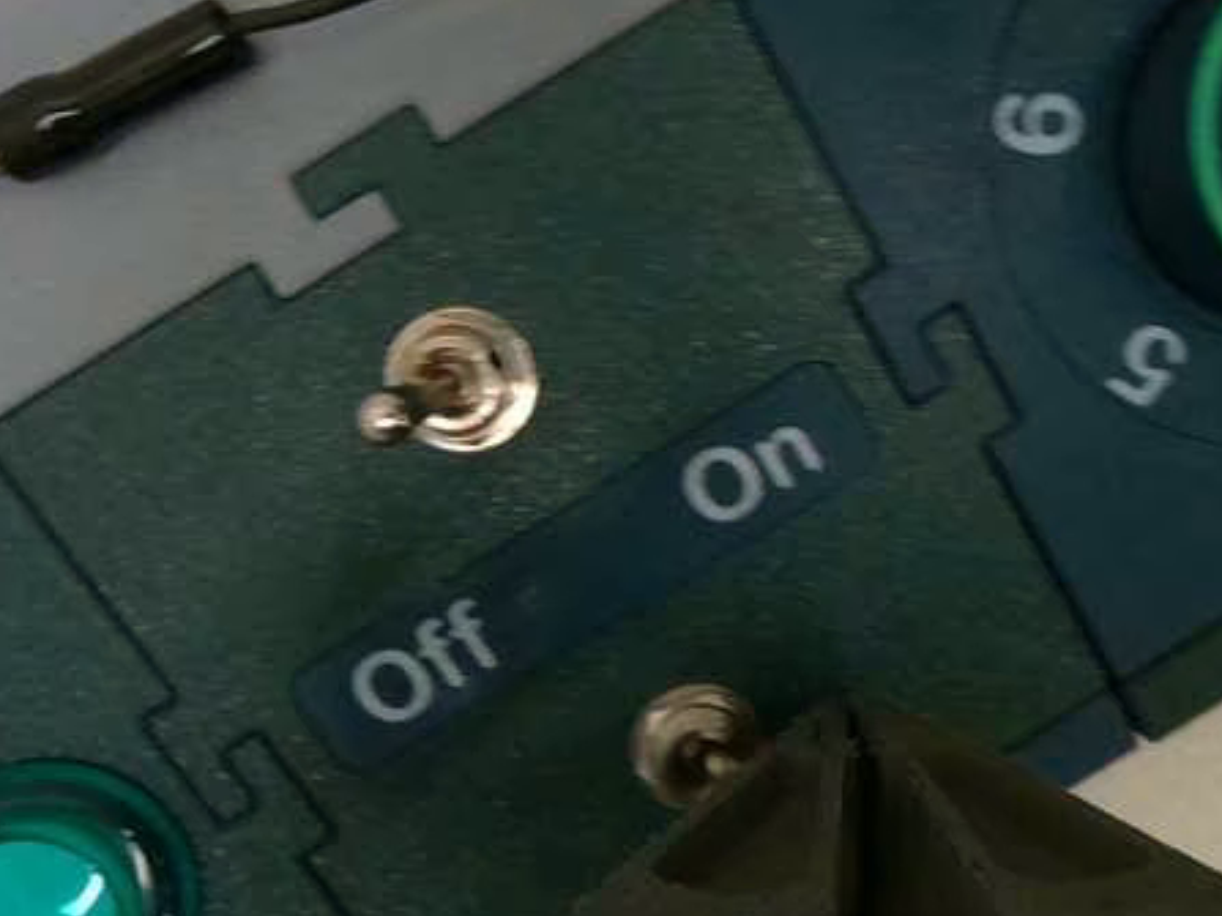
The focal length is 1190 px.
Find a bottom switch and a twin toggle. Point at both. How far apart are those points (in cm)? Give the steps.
Bottom switch: at (693, 739), depth ~ 14.5 cm
Twin toggle: at (444, 381), depth ~ 13.3 cm
Offset across the image ~ 5.0 cm
Depth offset = 14.5 - 13.3 = 1.2 cm
Straight-line distance = sqrt(offset across the image**2 + depth offset**2) = sqrt(5.0**2 + 1.2**2) = 5.1 cm
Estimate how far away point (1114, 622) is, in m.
0.149
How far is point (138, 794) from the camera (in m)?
0.138
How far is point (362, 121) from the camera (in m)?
0.128
